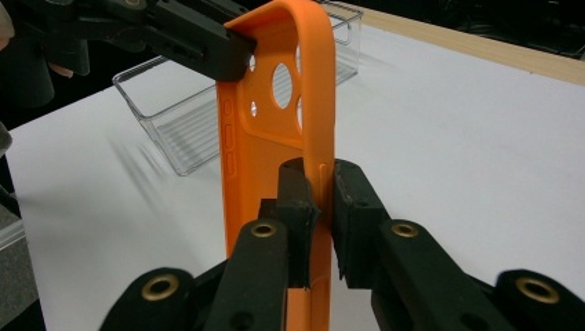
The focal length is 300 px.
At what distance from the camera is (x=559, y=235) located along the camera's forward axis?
20.7cm

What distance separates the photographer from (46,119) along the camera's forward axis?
38.7cm

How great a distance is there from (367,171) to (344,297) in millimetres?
112

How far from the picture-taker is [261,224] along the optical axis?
68 millimetres

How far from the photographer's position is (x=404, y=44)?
40.9 centimetres

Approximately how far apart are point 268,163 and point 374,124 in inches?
8.42

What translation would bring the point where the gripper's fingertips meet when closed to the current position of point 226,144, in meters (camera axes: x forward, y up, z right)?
(0.028, 0.016, -0.039)

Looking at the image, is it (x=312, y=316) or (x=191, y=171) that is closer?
(x=312, y=316)

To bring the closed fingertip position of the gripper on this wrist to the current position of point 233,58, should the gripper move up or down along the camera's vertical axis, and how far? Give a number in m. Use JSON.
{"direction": "up", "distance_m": 0.048}

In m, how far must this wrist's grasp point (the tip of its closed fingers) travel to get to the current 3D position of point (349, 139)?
0.192

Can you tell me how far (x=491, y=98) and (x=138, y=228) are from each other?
14.44 inches

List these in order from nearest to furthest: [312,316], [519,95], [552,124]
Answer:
[312,316] → [552,124] → [519,95]

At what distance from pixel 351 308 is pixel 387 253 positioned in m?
0.149

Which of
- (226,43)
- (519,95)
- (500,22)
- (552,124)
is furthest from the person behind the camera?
(500,22)

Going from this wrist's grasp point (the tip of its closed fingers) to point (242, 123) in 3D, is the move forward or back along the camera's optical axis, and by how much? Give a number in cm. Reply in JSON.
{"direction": "forward", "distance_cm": 2.0}

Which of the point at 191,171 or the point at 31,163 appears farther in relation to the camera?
the point at 31,163

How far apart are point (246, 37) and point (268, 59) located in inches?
0.90

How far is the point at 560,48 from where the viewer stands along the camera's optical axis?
1.416 meters

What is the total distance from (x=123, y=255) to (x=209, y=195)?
0.081 m

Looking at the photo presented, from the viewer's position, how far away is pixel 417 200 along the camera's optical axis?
0.239 meters

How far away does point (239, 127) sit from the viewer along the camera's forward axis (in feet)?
0.440

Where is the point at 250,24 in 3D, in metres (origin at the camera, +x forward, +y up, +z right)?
(0.108, 0.051, -0.015)

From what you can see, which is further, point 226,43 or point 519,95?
point 519,95

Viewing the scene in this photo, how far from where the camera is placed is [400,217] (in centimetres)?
23.1

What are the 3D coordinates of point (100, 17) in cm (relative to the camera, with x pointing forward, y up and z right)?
(10.4, 5.2, -6.7)

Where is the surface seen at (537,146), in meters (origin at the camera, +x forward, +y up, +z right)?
(0.262, 0.016, 0.216)

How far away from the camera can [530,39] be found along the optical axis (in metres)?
1.430
